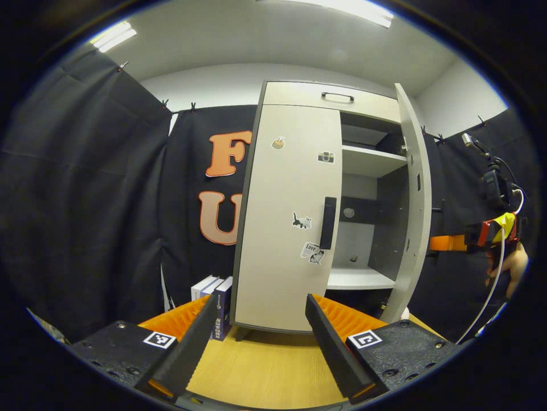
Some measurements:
Q1. Is it the surface at 344,274 or the surface at 159,283 that's farther from the camera?
A1. surface at 159,283

Q2. Is it the surface at 370,236 or the surface at 201,151 that's farther from the camera?
A2. surface at 201,151

Q3. Is it the surface at 225,235 or the surface at 201,295 that's farther from the camera?
A3. surface at 225,235

